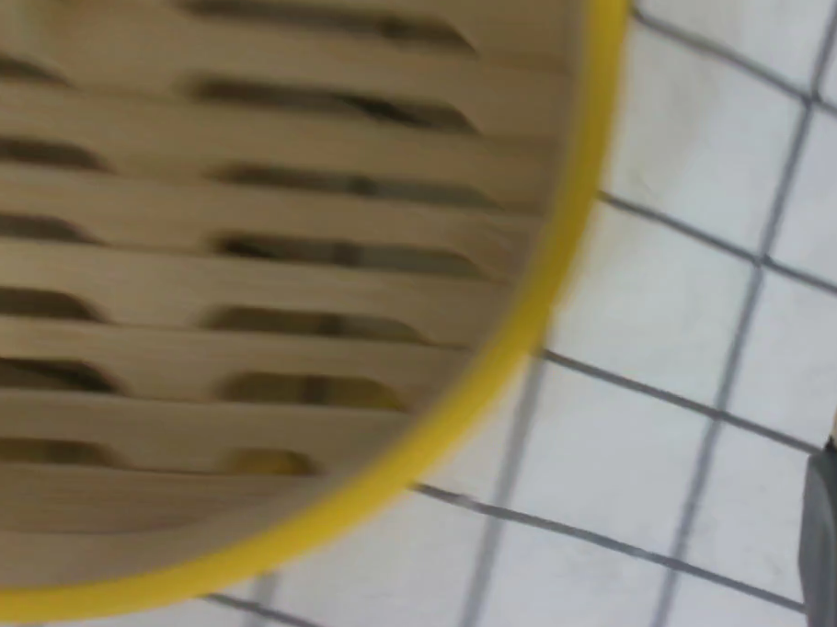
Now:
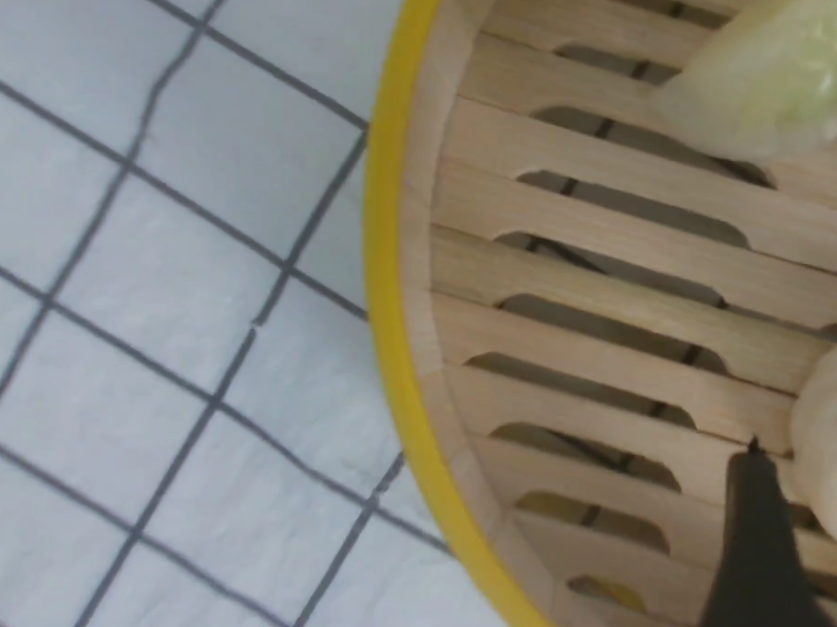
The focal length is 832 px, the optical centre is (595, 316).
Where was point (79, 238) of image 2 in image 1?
out of view
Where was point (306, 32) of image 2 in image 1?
out of view
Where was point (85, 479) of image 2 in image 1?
out of view
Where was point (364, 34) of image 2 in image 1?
out of view
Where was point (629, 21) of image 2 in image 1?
out of view
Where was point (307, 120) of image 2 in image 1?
out of view
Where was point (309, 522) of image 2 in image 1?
out of view
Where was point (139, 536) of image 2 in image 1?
out of view
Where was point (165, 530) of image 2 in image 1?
out of view
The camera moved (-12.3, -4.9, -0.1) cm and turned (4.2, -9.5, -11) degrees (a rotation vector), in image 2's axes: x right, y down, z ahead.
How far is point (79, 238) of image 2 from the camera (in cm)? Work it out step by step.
Match in image 1: out of view, so can't triangulate
Depth ≈ 21.3 cm
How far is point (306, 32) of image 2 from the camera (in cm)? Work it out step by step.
Match in image 1: out of view, so can't triangulate
Depth ≈ 20.9 cm
